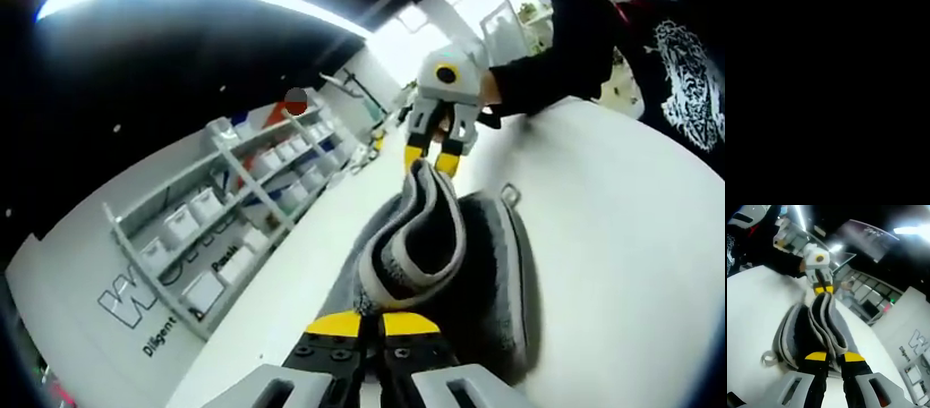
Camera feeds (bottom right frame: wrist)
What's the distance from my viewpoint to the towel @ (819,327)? 0.127 m.
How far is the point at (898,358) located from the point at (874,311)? 2.062 m.
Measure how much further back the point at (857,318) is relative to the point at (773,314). 0.673 m.
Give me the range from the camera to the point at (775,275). 0.303 m.
